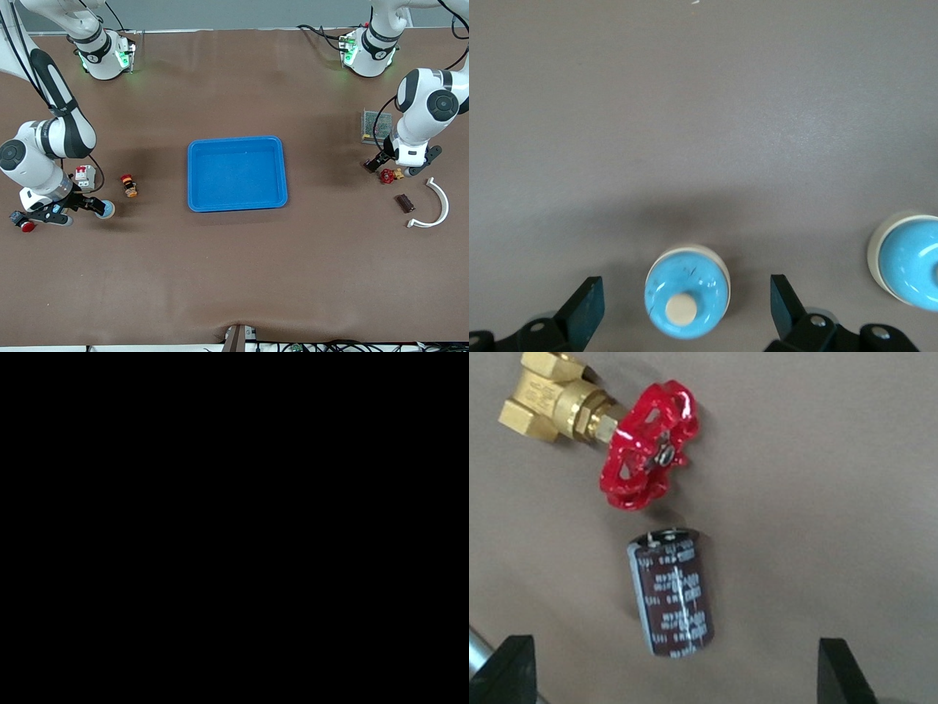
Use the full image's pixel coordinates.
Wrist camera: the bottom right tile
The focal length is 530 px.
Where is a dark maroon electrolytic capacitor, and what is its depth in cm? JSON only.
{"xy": [670, 594], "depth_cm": 21.2}
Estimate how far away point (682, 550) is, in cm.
21.2
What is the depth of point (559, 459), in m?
0.23
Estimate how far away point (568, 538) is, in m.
0.24
